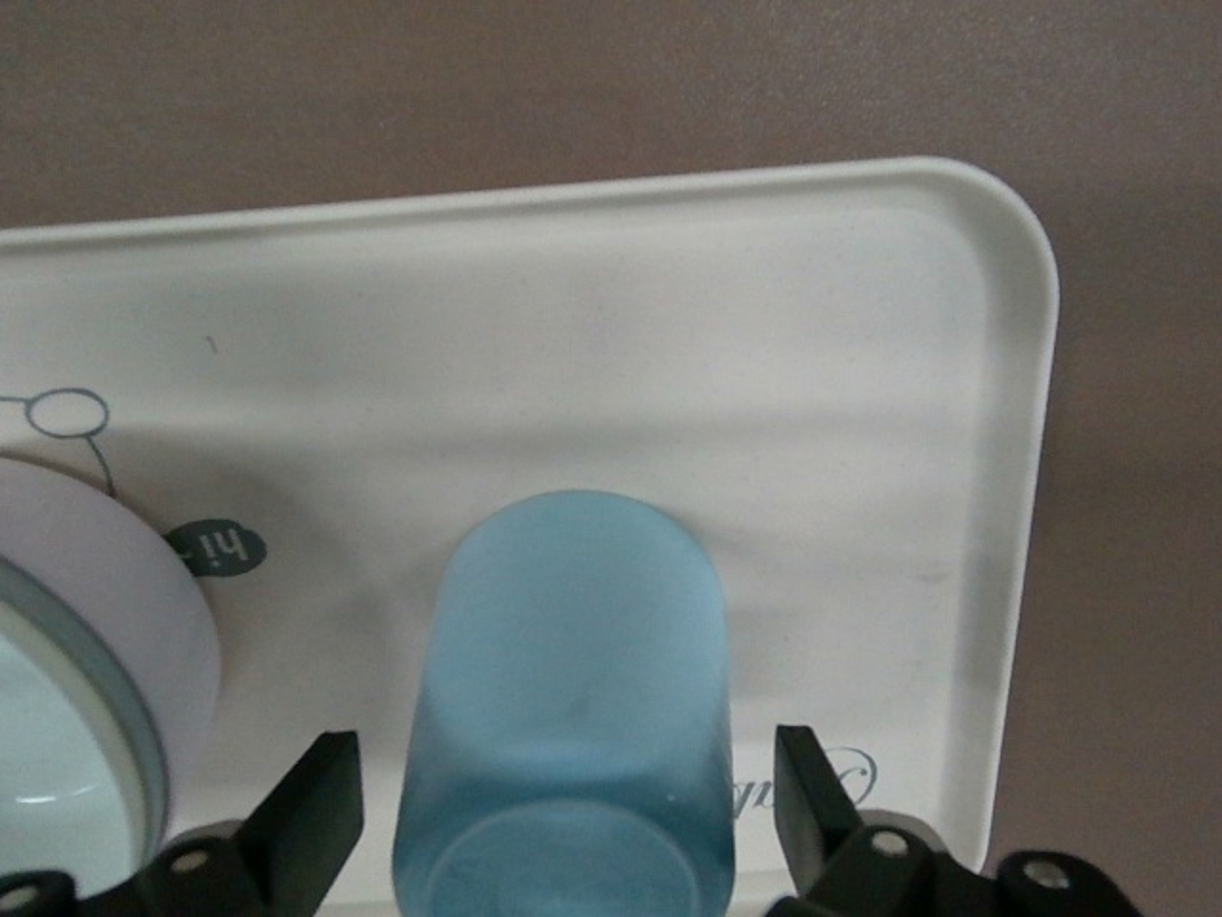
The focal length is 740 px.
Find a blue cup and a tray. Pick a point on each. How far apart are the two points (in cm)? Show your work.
Blue cup: at (569, 698), depth ≈ 11.9 cm
Tray: at (993, 384), depth ≈ 17.3 cm
Gap across the image ≈ 11.2 cm
Depth gap = 17.3 - 11.9 = 5.4 cm
Total distance = √(gap across the image² + depth gap²) = √(11.2² + 5.4²) = 12.4 cm
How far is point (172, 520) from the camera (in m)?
0.18
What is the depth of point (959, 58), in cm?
15.2
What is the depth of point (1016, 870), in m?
0.10
